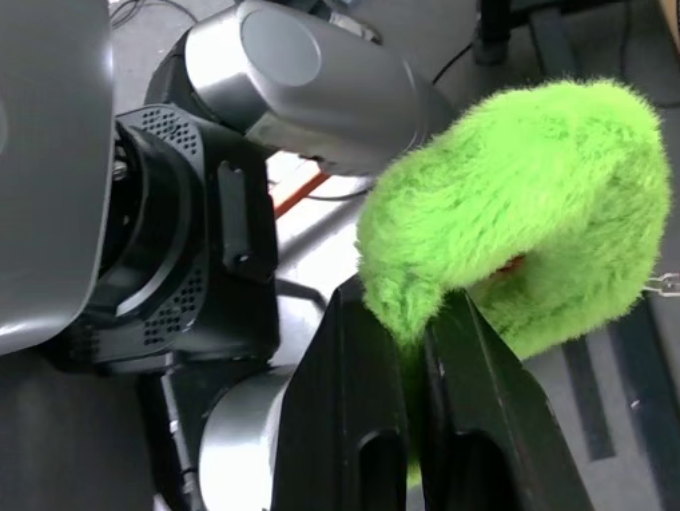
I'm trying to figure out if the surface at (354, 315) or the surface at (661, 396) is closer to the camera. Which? In the comparison between the surface at (354, 315) and the surface at (661, 396), the closer to the camera is the surface at (354, 315).
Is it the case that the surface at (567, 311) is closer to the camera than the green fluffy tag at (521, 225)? no
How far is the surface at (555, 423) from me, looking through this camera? As far as I can tell, the surface at (555, 423) is 0.066 m from the camera.
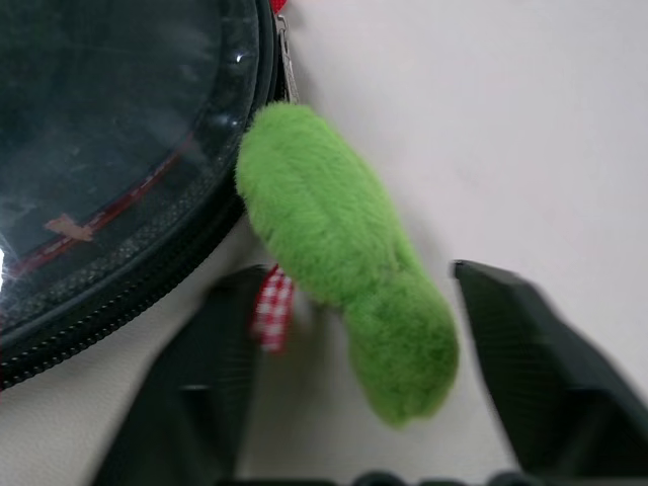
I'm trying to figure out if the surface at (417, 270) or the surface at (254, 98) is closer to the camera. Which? In the comparison between the surface at (417, 270) and the surface at (254, 98), the closer to the camera is the surface at (417, 270).
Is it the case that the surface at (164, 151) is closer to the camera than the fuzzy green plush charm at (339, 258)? no
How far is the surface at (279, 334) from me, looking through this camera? As far as I can tell, the surface at (279, 334) is 0.091 m from the camera.
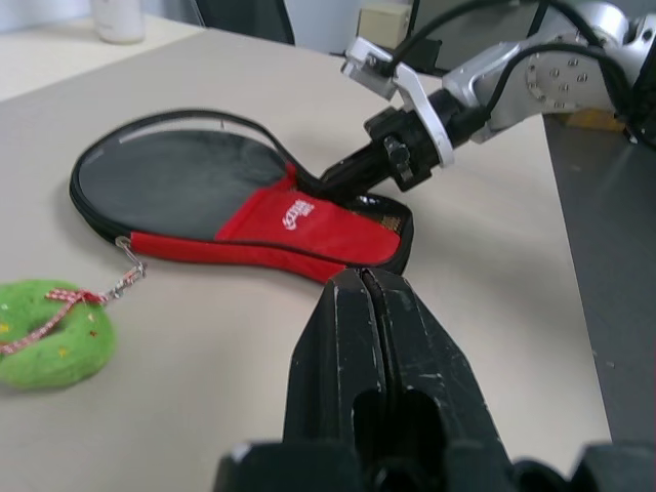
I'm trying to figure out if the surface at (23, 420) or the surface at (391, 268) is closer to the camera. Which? In the comparison between the surface at (23, 420) and the surface at (391, 268), the closer to the camera is the surface at (23, 420).
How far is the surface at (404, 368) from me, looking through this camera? As far as I can tell, the surface at (404, 368) is 0.062 m from the camera.
